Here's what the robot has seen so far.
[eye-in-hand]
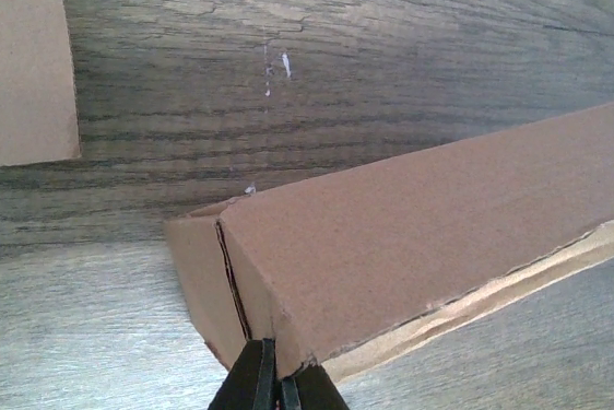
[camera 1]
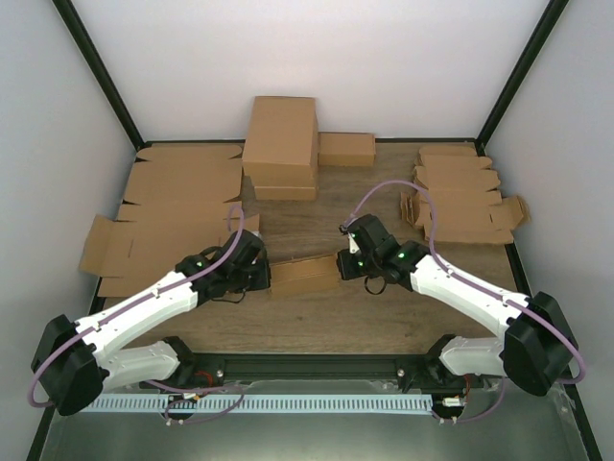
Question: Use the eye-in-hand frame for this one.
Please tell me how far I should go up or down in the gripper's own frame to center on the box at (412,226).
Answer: 2.1cm up.

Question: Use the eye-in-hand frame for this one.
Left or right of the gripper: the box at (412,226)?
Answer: Right.

